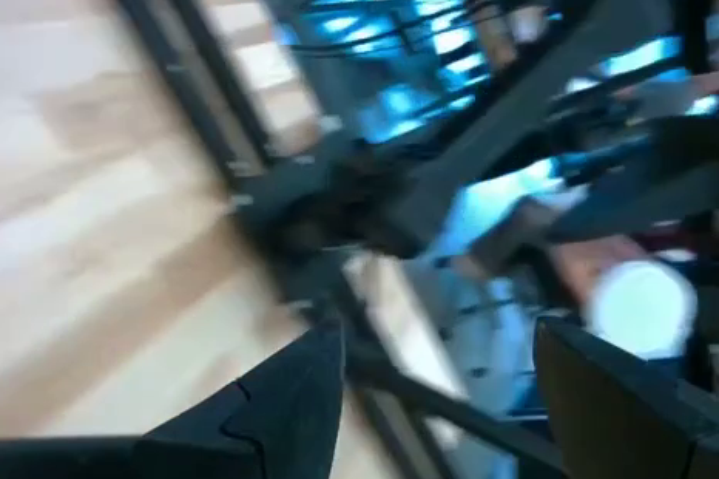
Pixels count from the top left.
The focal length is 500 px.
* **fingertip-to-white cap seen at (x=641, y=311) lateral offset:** 6 centimeters to the right.
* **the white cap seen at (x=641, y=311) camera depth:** 14 centimeters.
